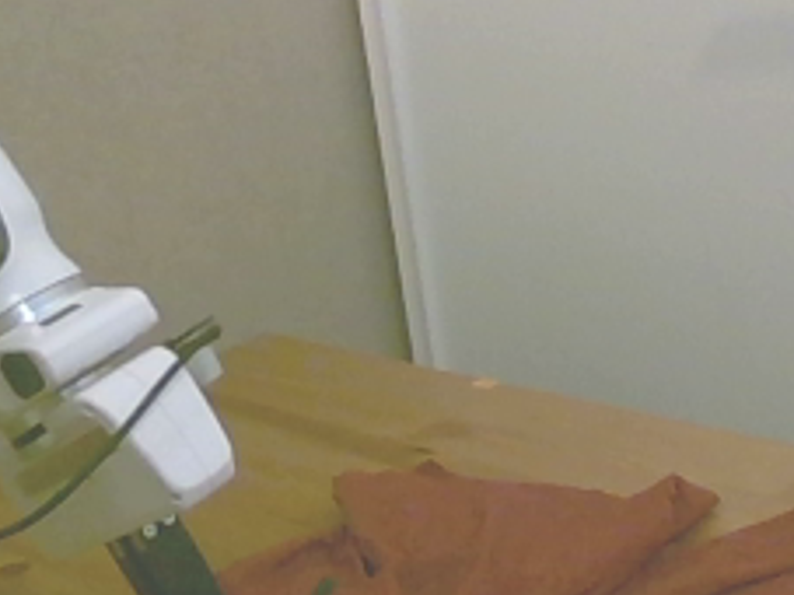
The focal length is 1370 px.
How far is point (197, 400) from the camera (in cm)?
64.6
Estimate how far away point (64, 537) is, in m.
0.738
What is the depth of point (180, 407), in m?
0.640
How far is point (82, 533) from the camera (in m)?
0.721
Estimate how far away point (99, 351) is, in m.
0.640
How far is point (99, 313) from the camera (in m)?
0.649
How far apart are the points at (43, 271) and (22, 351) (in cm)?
5.8
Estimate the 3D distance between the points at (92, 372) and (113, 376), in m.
0.011
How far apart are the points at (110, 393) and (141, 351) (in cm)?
2.9
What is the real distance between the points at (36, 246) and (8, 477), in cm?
14.9
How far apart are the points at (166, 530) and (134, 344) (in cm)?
10.5
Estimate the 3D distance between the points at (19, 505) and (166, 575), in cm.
12.3
